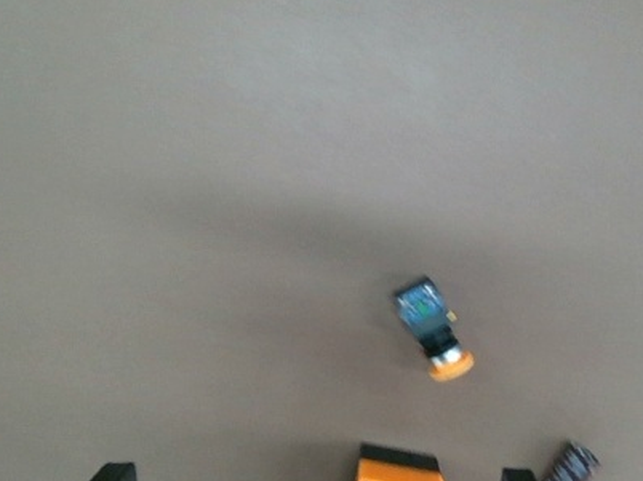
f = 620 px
Query: Please estimate how far the spot at (75, 392) lies from the spot at (383, 221). Measure in millimetres.
Result: 308 mm
Query: In this image, is the spot at (319, 90) over 1000 mm away from the camera? Yes or no?
Result: no
Query: What's the camera depth reading for the spot at (383, 221) (millimetres)?
Result: 508 mm
Query: Give me the direct distance from the spot at (312, 424) to the spot at (319, 90). Measure in millimetres.
Result: 285 mm
Query: What's the length of the vector from the spot at (3, 197) to the spot at (567, 438) (millimetres)?
Result: 522 mm
